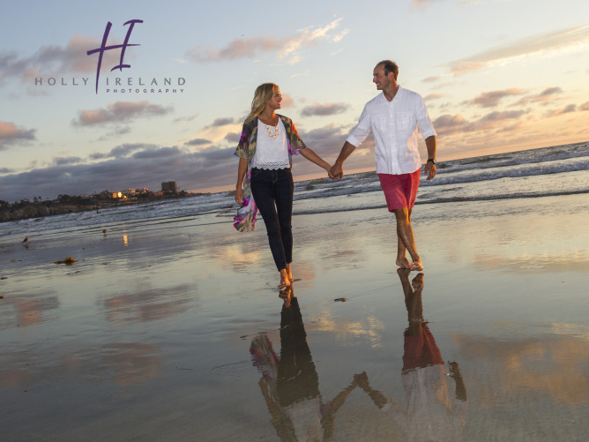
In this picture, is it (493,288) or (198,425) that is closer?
(198,425)

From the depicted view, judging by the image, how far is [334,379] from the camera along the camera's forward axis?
2439 millimetres

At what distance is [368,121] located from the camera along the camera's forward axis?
18.4 feet

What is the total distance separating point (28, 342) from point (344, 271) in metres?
3.06

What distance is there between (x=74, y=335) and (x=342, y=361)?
2298 mm

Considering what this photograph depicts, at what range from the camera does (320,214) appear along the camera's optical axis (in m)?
15.2

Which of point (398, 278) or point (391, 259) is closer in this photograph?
point (398, 278)

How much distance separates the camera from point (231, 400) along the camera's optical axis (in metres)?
2.32

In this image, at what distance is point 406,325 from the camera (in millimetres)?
3241

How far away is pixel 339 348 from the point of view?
293 centimetres

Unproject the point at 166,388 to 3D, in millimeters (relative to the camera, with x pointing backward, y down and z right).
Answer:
(-2575, 839, -639)

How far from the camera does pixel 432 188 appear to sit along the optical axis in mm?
20900

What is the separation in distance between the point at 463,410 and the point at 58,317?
12.9ft

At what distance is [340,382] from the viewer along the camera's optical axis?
94.2 inches

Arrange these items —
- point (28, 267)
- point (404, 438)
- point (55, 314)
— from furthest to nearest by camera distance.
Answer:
1. point (28, 267)
2. point (55, 314)
3. point (404, 438)

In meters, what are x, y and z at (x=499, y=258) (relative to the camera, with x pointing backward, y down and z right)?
(-5.14, 0.39, 2.14)

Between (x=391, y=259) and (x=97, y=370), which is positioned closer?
(x=97, y=370)

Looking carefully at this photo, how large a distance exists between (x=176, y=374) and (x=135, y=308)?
2128 mm

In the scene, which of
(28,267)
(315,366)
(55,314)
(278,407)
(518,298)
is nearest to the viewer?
(278,407)

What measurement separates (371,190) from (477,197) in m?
11.0

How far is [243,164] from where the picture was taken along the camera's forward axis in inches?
211

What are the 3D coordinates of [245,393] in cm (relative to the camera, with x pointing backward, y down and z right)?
(-240, 81, -23)

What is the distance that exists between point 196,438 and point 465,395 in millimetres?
1104
